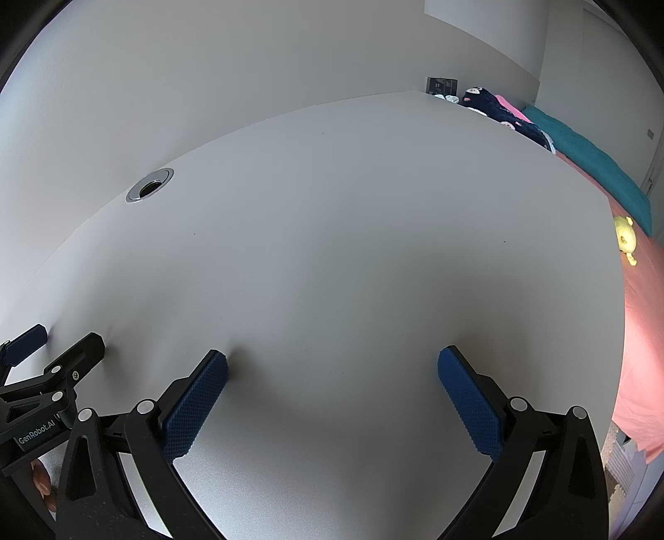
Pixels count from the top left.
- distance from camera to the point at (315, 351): 118 mm.
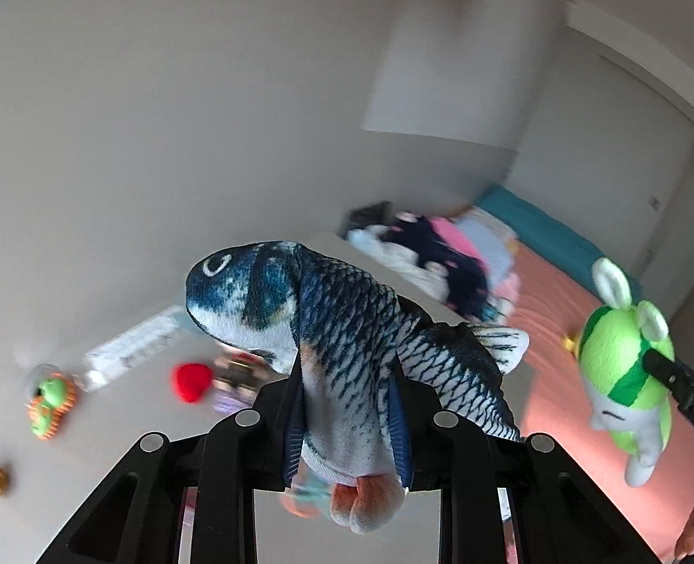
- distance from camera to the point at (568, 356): 1019 mm.
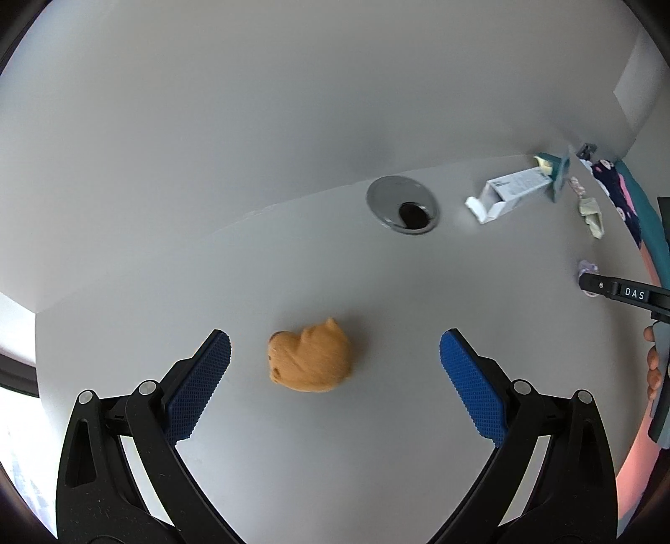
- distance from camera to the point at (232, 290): 170 mm.
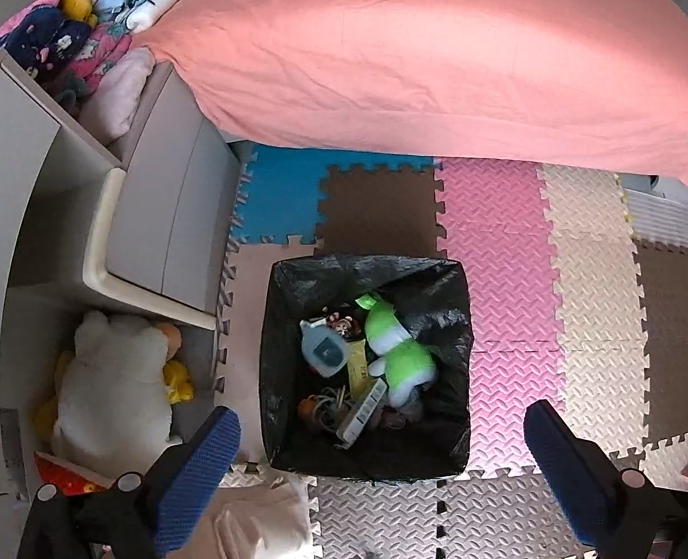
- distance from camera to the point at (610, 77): 455 mm.
